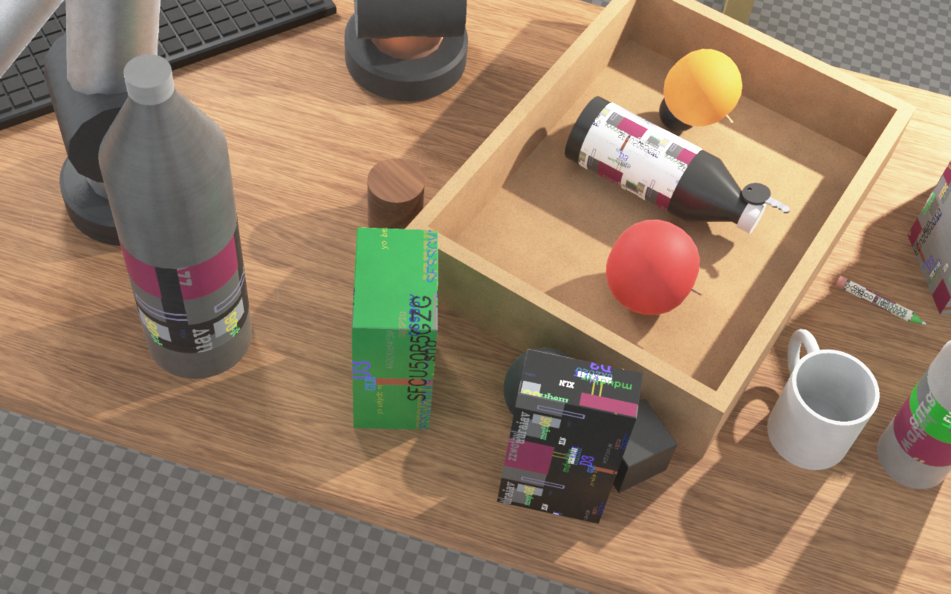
The point at <761, 20> is at a depth of 271 cm.
Relative to the camera, the pen near <878, 300> sits at a depth of 113 cm.
The estimated depth of the box near <568, 435> from the camera is 89 cm.
Looking through the camera, the bottle near <657, 166> is about 113 cm away.
Measured point to point, the point at <761, 20> and the box near <568, 435> are 202 cm apart.
The camera is separated from the point at <163, 35> by 124 cm.
The point at <807, 199> sits 120 cm from the camera.
Taking depth into account, the pen near <878, 300> and the bottle near <657, 166> are 23 cm apart.
